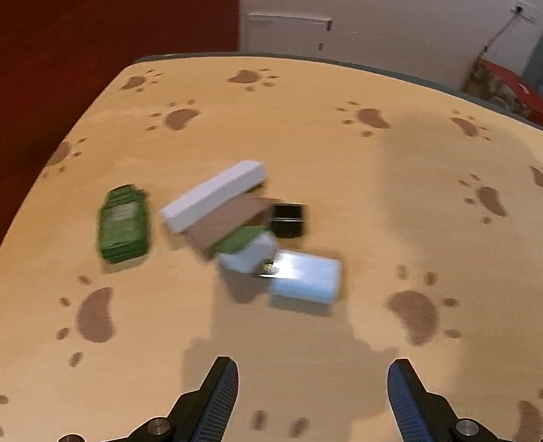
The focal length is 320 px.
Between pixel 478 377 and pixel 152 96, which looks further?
pixel 152 96

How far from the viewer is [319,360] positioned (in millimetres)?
194

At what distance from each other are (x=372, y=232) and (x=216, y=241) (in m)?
0.125

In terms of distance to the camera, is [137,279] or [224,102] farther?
[224,102]

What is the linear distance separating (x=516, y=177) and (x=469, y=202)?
0.386 ft

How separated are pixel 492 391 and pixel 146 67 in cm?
58.7

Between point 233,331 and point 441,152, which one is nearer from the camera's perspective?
point 233,331

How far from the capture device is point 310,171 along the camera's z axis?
0.296 metres

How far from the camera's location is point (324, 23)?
137.8cm

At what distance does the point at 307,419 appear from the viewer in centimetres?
17.1

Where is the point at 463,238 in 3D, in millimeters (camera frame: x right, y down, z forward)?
(175, 10, 257)

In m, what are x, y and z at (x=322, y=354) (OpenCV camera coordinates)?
(0.033, 0.087, 0.197)

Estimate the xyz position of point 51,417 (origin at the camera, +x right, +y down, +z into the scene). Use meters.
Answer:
(-0.168, 0.129, 0.160)

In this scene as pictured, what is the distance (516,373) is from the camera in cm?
18.1

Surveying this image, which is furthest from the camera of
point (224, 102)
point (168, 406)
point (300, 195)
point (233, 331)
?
point (224, 102)

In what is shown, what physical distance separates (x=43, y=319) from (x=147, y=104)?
27.7 cm

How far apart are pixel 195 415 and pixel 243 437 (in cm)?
11.7

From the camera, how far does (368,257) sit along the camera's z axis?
24.2 centimetres

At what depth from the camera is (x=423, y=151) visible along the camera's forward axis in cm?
32.6

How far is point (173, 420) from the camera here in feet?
0.245

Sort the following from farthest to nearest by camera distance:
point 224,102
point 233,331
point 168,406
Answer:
point 224,102, point 233,331, point 168,406

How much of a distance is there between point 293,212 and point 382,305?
0.095m

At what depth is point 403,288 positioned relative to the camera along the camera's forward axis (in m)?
0.226
